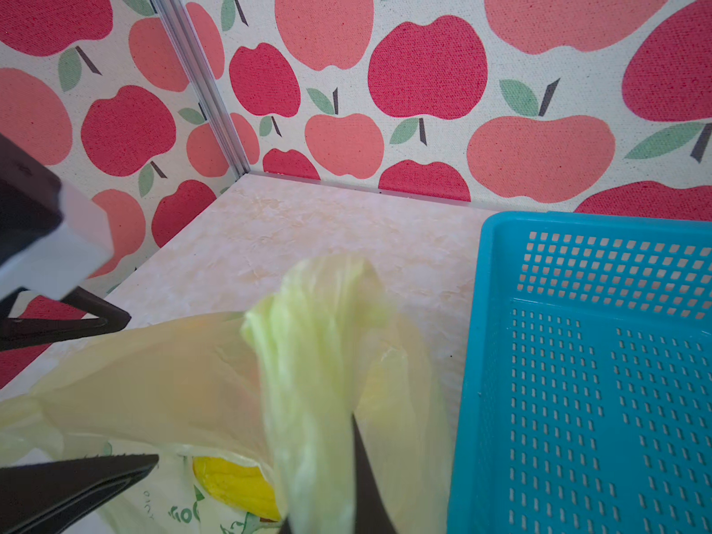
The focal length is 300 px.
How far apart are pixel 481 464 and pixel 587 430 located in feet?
0.47

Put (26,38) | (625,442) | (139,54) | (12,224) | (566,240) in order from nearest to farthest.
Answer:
(12,224)
(625,442)
(566,240)
(26,38)
(139,54)

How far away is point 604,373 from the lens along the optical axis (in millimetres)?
327

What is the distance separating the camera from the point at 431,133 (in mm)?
519

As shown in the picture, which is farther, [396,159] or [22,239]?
[396,159]

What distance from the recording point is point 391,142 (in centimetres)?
56.1

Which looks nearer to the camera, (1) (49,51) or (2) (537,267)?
(2) (537,267)

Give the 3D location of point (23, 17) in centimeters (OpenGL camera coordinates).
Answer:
(-50.0, 35.1, -39.6)

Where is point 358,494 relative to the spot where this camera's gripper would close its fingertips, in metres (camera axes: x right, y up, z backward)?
(0.008, 0.003, 0.032)

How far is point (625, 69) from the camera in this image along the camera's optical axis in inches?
14.51

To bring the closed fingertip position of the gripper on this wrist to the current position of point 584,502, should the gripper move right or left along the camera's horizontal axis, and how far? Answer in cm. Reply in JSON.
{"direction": "right", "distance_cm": 19.4}

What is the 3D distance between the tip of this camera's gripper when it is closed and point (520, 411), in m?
0.29

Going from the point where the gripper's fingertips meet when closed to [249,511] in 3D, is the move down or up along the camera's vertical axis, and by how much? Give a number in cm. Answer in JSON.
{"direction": "down", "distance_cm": 14.4}

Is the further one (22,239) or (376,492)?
(22,239)

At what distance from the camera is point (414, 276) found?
450 millimetres

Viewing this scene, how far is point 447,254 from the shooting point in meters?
0.47

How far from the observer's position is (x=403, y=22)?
42.9 centimetres

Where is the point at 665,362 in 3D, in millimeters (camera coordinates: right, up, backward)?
(306, -88, -325)

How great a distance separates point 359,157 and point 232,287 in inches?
13.75

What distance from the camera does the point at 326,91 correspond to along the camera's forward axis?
55.1 centimetres

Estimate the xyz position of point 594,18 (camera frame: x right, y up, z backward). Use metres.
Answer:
(0.271, 0.268, -0.351)

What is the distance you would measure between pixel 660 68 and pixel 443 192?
0.970 ft

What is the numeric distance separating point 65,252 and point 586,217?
1.346ft

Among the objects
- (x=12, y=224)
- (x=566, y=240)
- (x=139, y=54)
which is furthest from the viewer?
(x=139, y=54)

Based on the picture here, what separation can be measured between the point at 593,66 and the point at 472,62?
141mm

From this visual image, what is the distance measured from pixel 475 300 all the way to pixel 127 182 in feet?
2.21

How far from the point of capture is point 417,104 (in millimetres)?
496
